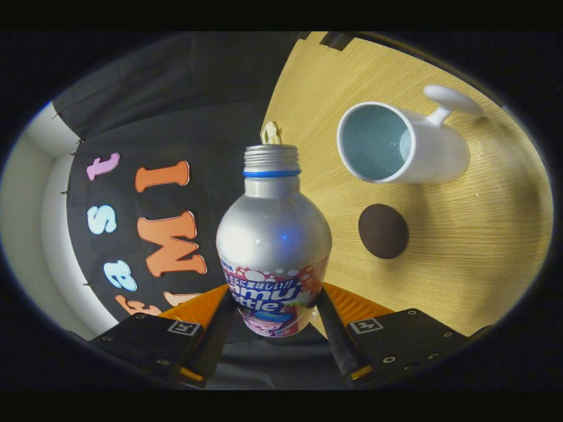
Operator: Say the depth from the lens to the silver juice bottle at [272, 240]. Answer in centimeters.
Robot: 8.5 cm
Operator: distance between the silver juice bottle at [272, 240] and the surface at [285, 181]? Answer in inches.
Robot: 1.3 in
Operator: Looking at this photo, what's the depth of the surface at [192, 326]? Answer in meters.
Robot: 0.068 m
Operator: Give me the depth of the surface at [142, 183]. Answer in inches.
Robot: 22.0 in
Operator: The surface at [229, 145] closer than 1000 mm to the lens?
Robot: yes
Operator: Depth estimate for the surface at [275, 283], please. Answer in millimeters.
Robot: 90 mm
